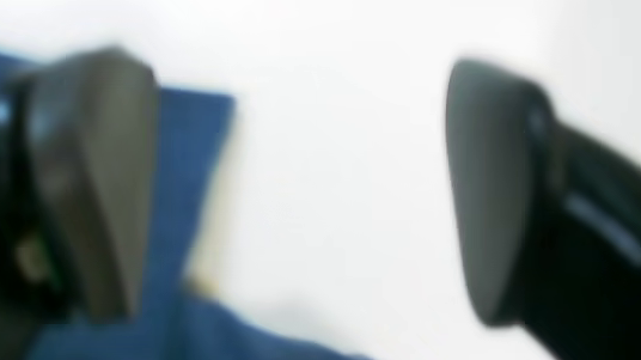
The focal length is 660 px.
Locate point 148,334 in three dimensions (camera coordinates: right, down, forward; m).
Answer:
(-0.053, 0.047, 0.203)

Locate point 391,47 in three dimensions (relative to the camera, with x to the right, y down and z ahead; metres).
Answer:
(0.025, -0.047, 0.229)

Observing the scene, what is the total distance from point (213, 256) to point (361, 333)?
5.3cm

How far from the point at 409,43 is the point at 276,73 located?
4.9 cm

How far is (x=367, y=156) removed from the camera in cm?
22.2

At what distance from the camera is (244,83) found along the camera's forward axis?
21.9 centimetres

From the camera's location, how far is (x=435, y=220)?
222 millimetres

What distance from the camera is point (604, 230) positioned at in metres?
0.07

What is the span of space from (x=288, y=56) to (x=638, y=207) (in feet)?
0.53

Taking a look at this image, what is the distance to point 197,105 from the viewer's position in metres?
0.21

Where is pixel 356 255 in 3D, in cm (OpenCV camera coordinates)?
(1.2, 2.4, 21.6)

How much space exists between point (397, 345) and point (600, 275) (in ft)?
0.47

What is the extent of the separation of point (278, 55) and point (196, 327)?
9.3 cm

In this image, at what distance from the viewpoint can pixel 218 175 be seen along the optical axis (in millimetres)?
213

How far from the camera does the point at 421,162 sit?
22.4 cm

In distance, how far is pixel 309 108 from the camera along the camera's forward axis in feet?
0.73

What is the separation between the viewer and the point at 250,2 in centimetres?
22.4

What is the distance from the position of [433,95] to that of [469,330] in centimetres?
8.0
